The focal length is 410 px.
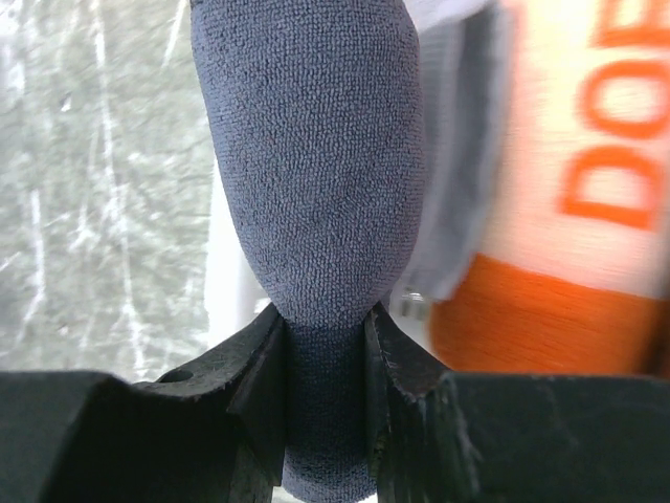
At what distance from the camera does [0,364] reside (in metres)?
0.415

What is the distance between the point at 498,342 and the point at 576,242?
44 mm

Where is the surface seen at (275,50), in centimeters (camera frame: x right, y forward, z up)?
(-1.6, 9.4, 4.6)

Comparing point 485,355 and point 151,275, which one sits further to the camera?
point 151,275

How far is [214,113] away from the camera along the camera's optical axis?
103 millimetres

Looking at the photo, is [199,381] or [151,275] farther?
[151,275]

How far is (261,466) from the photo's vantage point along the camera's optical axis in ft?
0.276

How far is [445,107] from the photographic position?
0.156 meters

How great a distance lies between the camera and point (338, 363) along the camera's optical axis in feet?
0.371

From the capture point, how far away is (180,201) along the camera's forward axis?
304 millimetres

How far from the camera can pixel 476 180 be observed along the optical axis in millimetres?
153

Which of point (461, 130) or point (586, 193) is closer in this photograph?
point (586, 193)

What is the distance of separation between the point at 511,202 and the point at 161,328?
0.285 meters

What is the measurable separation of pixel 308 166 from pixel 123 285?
297 millimetres

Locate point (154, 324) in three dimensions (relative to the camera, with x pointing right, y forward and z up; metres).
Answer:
(-0.152, 0.328, -0.060)

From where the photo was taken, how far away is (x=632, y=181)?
0.123 m

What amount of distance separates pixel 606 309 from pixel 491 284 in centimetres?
3.6

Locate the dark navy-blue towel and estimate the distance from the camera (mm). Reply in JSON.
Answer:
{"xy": [309, 157], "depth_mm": 100}
